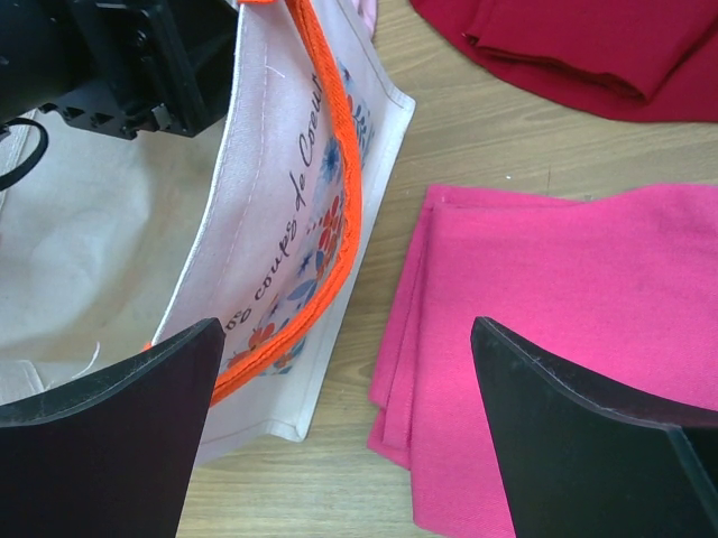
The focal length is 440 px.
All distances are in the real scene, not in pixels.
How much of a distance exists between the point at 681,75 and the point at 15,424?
0.449m

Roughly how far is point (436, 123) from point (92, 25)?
32.0cm

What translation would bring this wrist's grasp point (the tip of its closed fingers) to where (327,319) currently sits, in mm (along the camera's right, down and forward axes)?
(-26, 25, 257)

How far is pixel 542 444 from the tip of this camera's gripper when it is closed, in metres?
0.074

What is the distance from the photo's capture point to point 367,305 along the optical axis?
0.405m

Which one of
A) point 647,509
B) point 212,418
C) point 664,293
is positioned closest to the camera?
point 647,509

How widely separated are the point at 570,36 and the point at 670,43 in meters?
0.073

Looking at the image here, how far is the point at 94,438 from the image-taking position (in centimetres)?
7.9

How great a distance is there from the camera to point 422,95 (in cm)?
43.3

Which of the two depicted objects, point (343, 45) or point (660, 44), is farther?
point (660, 44)

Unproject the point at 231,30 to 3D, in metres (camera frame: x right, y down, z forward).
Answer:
(-0.062, -0.115, 0.208)

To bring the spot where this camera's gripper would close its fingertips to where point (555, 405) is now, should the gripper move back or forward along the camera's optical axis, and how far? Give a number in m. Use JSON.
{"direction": "back", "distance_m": 0.064}

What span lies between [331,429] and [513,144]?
304mm

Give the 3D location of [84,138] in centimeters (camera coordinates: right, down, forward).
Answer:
(-18.5, -8.9, 29.1)

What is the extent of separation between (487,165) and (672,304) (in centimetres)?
18.4

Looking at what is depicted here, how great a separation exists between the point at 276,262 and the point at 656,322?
0.878 ft

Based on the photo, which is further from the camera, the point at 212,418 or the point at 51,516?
the point at 212,418

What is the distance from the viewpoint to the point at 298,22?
0.700ft

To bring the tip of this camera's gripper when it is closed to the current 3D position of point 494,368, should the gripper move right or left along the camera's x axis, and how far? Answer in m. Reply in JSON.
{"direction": "right", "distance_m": 0.043}

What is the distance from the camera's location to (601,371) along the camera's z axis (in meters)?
0.311

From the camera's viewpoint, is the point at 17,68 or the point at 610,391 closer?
the point at 610,391

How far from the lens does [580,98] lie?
380mm

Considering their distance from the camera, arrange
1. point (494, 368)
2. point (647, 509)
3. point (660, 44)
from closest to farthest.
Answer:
point (647, 509) < point (494, 368) < point (660, 44)

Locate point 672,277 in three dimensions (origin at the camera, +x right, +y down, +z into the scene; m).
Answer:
(0.222, 0.004, 0.311)

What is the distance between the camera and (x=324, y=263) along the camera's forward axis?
1.078ft

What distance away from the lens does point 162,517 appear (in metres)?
0.105

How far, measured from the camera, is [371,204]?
1.371 feet
